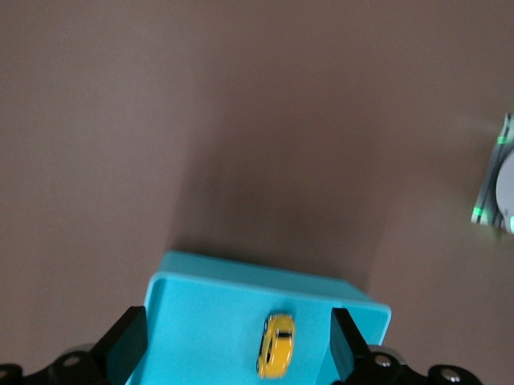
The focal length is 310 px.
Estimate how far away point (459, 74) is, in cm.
49.6
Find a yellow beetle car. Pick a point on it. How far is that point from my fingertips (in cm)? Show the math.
Where the fingertips would meet: at (239, 313), depth ≈ 16.4 cm
Yellow beetle car: at (277, 342), depth ≈ 45.3 cm
Forward = object depth - fingertip depth = 45.3 - 16.4 = 28.9 cm
Right of the fingertips ≈ 3.7 cm
Down from the fingertips ≈ 15.3 cm
Total distance = √(forward² + right² + down²) = √(28.9² + 3.7² + 15.3²) = 32.9 cm
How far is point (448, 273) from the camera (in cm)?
56.3
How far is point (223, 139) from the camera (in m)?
0.42
